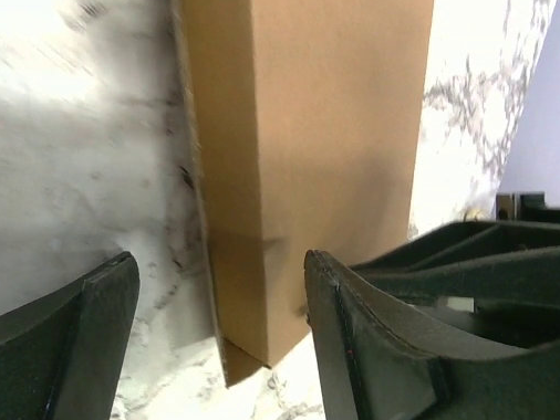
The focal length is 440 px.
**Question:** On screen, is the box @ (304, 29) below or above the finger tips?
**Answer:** above

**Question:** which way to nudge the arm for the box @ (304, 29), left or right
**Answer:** right

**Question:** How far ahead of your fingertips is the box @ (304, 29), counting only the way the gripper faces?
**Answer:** ~4.7 centimeters

